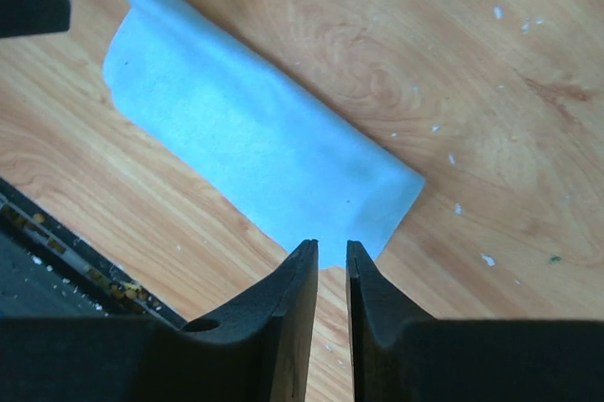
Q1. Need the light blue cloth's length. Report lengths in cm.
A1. About 14.7 centimeters.

